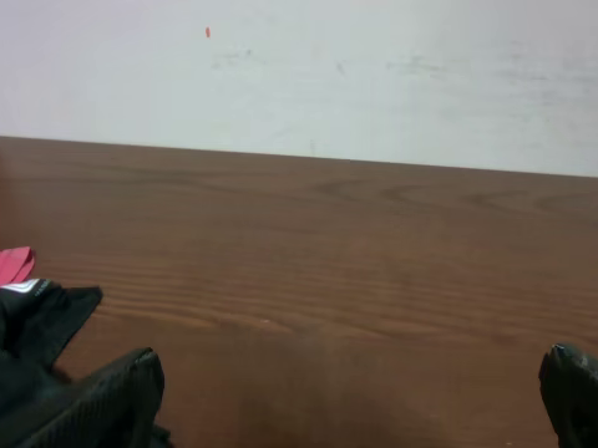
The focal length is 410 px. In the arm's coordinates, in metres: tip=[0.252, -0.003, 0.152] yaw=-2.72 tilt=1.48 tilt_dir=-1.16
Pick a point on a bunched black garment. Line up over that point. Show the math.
Bunched black garment: at (3, 336)
Where the gripper would land: below the picture
Error right in the picture ≈ -0.229 m
Error up in the picture ≈ 0.130 m
Picture right, in the arm's axes = (cos(yaw), sin(yaw)) = (cos(-2.72), sin(-2.72)) = (-0.912, -0.409)
Picture up, in the arm's axes = (-sin(yaw), cos(yaw)) = (0.409, -0.912)
Move = error right · picture right + error up · picture up = -0.229 · (-0.912, -0.409) + 0.130 · (0.409, -0.912) = (0.262, -0.025) m
Goal = tip + move = (0.252, -0.003) + (0.262, -0.025) = (0.514, -0.028) m
Distance to move = √(0.262² + (-0.025)²) = 0.263 m
Lined up to begin with (within 0.02 m)? 0.263 ≥ 0.02, so no
